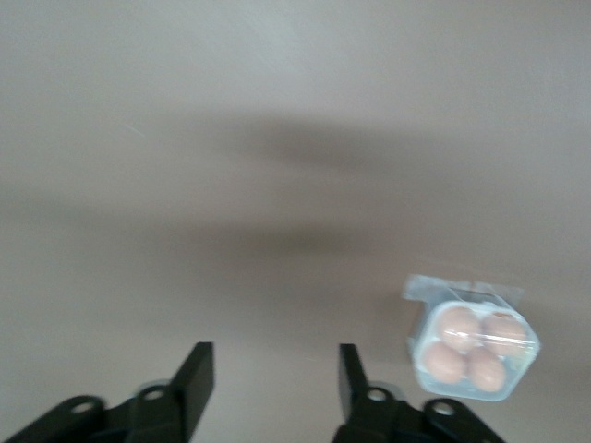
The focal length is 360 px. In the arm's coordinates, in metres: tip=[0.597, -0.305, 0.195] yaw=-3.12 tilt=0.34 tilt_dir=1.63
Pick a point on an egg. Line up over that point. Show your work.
Egg: pixel (444, 362)
Spot straight below the gripper: (284, 204)
Gap right in the picture ≈ 0.160 m
Gap up in the picture ≈ -0.156 m
Picture right, in the arm's axes = (cos(yaw), sin(yaw)) = (cos(-3.12), sin(-3.12)) = (-1.000, -0.022)
Picture up, in the arm's axes = (-sin(yaw), cos(yaw)) = (0.022, -1.000)
Move = gap right · picture right + gap up · picture up = 0.160 · (-1.000, -0.022) + (-0.156) · (0.022, -1.000) = (-0.163, 0.152) m
Goal = tip + move = (0.597, -0.305) + (-0.163, 0.152) = (0.434, -0.153) m
Length of the move = √((-0.163)² + 0.152²) = 0.223 m
Lined up before the move (within 0.02 m)? 0.223 ≥ 0.02, so no
